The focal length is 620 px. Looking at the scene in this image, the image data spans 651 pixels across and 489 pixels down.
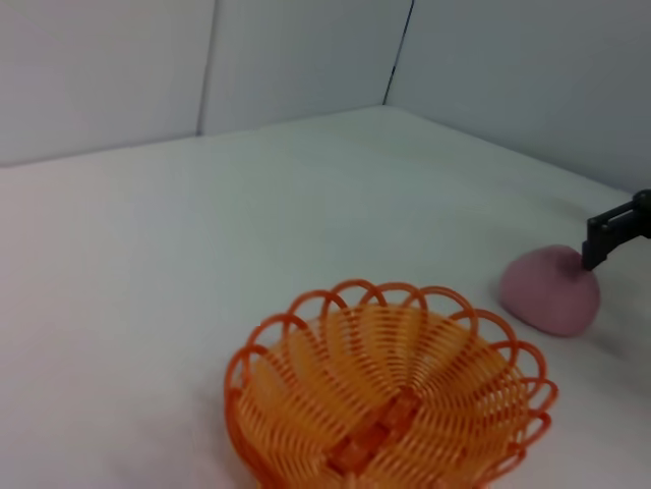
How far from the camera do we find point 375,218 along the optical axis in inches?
20.02

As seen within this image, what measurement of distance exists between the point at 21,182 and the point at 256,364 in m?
0.26

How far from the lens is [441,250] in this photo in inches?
19.03

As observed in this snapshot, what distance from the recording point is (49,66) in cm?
43.2

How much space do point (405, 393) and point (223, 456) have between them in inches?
3.89

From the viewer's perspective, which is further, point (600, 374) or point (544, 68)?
point (544, 68)

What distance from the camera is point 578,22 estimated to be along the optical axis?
0.71 meters

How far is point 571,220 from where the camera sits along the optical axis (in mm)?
611

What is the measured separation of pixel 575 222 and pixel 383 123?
27.2cm

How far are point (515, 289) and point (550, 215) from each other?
9.04 inches

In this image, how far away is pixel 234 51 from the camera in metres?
0.57

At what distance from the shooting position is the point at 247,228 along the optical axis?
1.451 ft

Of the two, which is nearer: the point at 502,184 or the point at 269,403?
the point at 269,403

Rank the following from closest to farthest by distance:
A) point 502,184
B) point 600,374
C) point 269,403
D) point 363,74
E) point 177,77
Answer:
1. point 269,403
2. point 600,374
3. point 177,77
4. point 502,184
5. point 363,74

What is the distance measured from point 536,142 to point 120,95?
0.51m

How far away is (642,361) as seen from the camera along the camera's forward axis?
40.4cm

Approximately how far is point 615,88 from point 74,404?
2.212ft

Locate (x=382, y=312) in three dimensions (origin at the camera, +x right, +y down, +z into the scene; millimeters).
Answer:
(35, 35, 333)

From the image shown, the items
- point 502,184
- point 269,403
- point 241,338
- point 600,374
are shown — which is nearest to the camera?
point 269,403

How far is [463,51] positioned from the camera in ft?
2.58

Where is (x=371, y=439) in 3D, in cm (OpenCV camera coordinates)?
(2.4, 8.6, 27.8)

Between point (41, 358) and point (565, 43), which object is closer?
point (41, 358)

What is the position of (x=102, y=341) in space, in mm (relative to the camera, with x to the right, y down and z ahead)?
(-105, 46, 302)
